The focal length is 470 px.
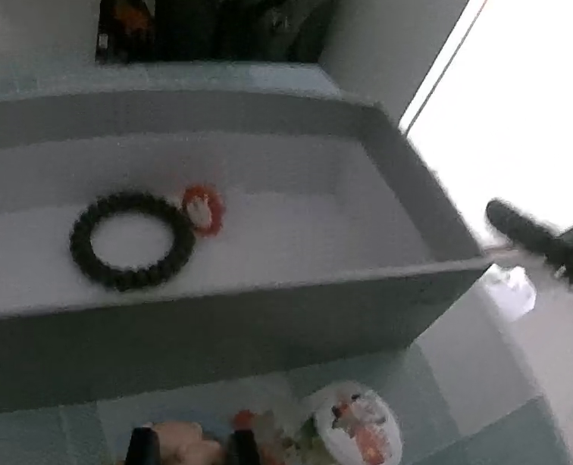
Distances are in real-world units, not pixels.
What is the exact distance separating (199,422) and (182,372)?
0.84 inches

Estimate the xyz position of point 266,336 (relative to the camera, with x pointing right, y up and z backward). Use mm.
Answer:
(-6, -33, -146)

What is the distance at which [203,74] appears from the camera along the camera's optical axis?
0.305 metres

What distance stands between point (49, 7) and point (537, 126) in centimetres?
132.7

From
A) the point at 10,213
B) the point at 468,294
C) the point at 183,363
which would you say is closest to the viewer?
the point at 183,363

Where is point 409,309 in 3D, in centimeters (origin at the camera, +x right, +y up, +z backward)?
(4.7, -2.7, -17.0)

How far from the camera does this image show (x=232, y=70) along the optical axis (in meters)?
0.321

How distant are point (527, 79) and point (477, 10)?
0.148 meters

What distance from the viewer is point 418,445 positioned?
6.91 inches

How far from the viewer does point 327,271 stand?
21.6 cm

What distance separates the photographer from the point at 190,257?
195 mm

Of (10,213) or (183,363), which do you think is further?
(10,213)

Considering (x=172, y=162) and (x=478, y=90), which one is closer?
(x=172, y=162)

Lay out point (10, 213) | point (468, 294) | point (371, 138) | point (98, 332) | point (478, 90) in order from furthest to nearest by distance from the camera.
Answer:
1. point (478, 90)
2. point (468, 294)
3. point (371, 138)
4. point (10, 213)
5. point (98, 332)

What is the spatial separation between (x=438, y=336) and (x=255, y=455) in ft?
0.475

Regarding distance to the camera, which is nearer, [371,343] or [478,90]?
[371,343]

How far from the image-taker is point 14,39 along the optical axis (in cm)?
102.1

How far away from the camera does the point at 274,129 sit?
210 mm

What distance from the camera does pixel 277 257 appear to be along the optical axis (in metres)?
0.212

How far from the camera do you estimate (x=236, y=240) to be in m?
0.210

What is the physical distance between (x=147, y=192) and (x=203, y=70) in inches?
5.56

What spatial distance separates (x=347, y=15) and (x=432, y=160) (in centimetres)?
19.1

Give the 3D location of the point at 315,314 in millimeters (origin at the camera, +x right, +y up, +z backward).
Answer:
(9, -26, -146)
